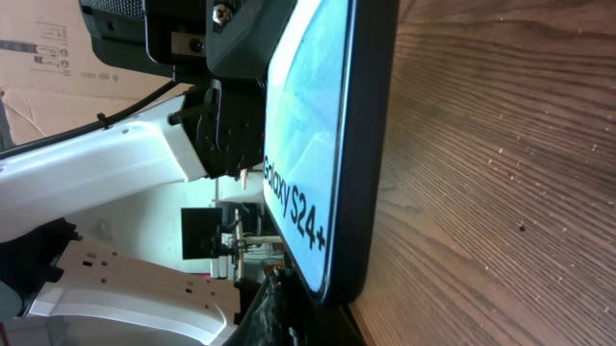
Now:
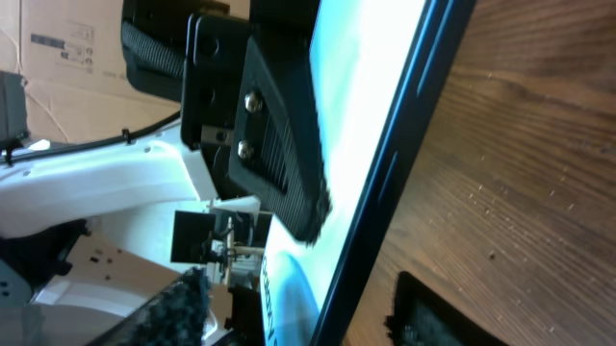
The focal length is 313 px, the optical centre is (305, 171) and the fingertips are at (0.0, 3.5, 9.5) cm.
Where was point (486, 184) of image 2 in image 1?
[508, 146]
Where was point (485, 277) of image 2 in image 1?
[516, 252]
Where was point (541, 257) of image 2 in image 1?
[585, 224]
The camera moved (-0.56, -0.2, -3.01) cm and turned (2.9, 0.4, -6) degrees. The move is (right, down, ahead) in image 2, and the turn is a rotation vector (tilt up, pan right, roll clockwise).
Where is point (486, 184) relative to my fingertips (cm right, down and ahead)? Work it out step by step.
Match in image 1: (508, 146)
Lens distortion: small
With the camera's turn undone = (508, 146) rotated by (-2.9, -0.4, 6) degrees = (505, 183)
Parallax in x = 505 - 486 = 19 px
Pixels from centre = 505 - 305 = 200 px
Depth = (focal length × move right - pixels from centre × move ahead) / parallax = (313 × (-0.56) - 200 × (-3.01)) / 19 = (-175.28 - (-602)) / 19 = 426.72 / 19 = 22.5 cm
Right of the camera ≈ 13.2 cm
Down from the camera ≈ 0.9 cm
Offset = (right, down, depth) - fingertips = (13.2, 0.9, 22.5) - (0.0, 3.5, 9.5) = (13.2, -2.6, 13.0) cm
Would the fingertips close on that exact spot? no
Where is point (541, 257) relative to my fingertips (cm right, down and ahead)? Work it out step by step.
Match in image 1: (585, 224)
Lens distortion: small
With the camera's turn undone = (585, 224) rotated by (-2.9, -0.4, 6) degrees = (577, 269)
Parallax in x = 577 - 541 = 36 px
Pixels from centre = 577 - 305 = 272 px
Depth = (focal length × move right - pixels from centre × move ahead) / parallax = (313 × (-0.56) - 272 × (-3.01)) / 36 = (-175.28 - (-818.72)) / 36 = 643.44 / 36 = 17.9 cm
Right of the camera ≈ 13.7 cm
Down from the camera ≈ 5.0 cm
Offset = (right, down, depth) - fingertips = (13.7, 5.0, 17.9) - (0.0, 3.5, 9.5) = (13.7, 1.5, 8.4) cm
Would the fingertips close on that exact spot? no
